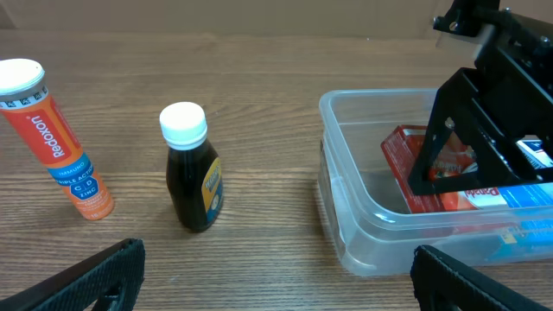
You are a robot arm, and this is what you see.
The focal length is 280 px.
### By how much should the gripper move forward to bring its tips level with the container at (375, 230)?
About 5.9 cm.

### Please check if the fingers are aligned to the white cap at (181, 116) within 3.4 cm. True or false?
False.

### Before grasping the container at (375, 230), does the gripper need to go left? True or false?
False.

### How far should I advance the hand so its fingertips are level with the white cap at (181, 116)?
About 10.7 cm.

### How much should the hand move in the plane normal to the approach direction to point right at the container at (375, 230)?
5.9 cm to the right, then 4.0 cm down.

